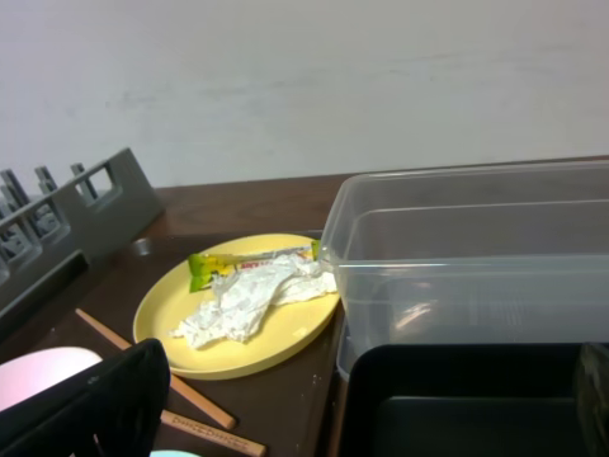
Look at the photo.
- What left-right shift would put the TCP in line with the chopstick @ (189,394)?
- Left by 5.0 inches.
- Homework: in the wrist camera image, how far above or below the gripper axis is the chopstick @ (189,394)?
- Down by 6.4 inches.
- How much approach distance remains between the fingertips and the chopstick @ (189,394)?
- Roughly 5.8 inches.
